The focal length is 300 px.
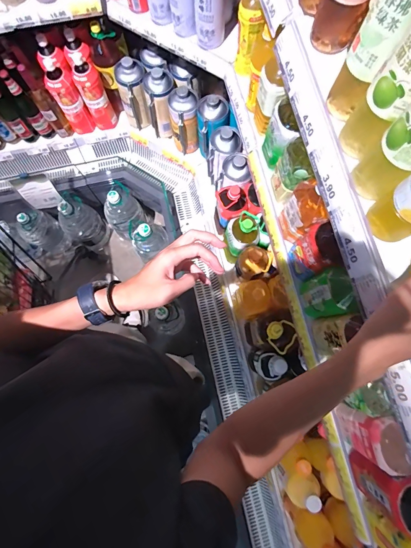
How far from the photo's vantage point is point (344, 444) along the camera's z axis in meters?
0.647

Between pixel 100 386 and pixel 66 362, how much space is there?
4.9 centimetres

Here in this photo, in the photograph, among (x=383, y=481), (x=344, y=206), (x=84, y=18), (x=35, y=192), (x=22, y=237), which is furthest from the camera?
(x=22, y=237)

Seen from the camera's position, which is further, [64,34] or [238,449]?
[64,34]

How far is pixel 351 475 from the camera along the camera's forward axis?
619mm

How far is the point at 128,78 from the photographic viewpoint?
1067 millimetres

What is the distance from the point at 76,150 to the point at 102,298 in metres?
1.153

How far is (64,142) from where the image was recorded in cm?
127.0

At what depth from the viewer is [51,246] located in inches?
61.89

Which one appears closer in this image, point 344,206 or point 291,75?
point 344,206

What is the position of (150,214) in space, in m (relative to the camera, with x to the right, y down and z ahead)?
(-0.293, -0.318, 1.591)

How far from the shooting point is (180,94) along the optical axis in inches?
40.46

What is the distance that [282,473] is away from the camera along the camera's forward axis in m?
0.909

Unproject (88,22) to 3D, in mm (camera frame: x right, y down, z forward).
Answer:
(-386, -829, 981)

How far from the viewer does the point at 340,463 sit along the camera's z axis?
0.648 metres

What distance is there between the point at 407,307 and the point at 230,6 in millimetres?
957

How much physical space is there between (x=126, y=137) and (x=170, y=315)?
0.806 metres

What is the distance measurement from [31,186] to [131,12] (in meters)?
0.755

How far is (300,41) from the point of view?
45.5cm

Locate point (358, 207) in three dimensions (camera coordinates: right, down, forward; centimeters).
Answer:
(20.5, -8.9, 39.9)

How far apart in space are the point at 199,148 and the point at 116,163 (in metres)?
0.407

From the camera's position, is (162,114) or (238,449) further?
(162,114)

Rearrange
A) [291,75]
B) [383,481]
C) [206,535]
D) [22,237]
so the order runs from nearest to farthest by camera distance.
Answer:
[206,535], [291,75], [383,481], [22,237]
